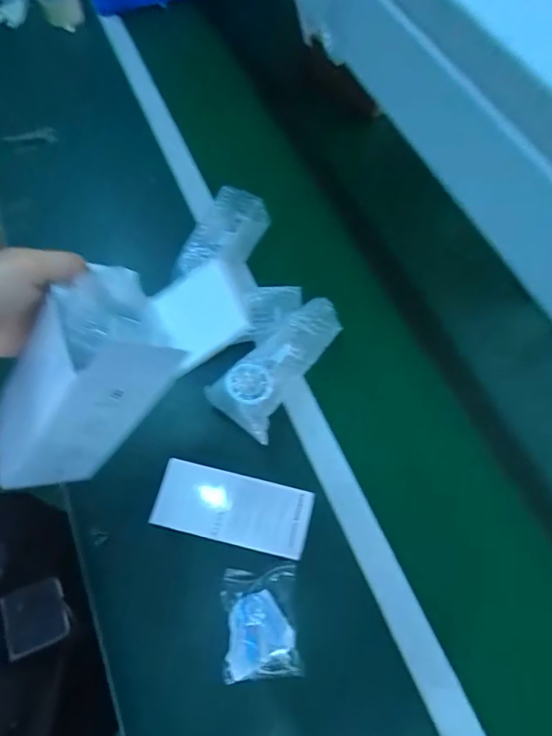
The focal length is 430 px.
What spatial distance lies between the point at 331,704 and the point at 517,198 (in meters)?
0.606

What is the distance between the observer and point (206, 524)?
18.06 inches

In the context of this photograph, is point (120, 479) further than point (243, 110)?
No

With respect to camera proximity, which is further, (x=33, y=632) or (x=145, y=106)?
(x=145, y=106)

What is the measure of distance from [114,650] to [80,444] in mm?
334

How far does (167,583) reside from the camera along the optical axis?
1.835 ft

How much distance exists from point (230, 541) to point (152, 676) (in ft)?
0.727

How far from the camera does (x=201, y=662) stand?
0.532m

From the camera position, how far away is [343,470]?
22.70 inches

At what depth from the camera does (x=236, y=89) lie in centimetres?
112.1

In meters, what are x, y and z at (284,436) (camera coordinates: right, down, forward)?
(0.011, 0.090, 0.562)

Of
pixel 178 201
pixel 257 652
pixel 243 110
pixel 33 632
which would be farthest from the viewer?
pixel 243 110

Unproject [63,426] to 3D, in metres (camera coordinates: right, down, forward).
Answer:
(-0.157, 0.043, 0.315)

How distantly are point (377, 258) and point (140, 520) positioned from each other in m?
0.560

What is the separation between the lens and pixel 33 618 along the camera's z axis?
0.360m

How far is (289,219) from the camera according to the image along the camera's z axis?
77.2 cm

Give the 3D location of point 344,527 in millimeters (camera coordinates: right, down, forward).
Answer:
(89, 206, 551)

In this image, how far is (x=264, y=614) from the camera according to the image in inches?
18.34

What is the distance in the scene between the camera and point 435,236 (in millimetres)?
633

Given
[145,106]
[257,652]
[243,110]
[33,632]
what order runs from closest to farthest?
1. [33,632]
2. [257,652]
3. [145,106]
4. [243,110]

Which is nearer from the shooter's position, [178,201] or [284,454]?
[284,454]

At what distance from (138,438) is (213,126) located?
1.187m

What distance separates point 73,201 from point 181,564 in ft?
2.186
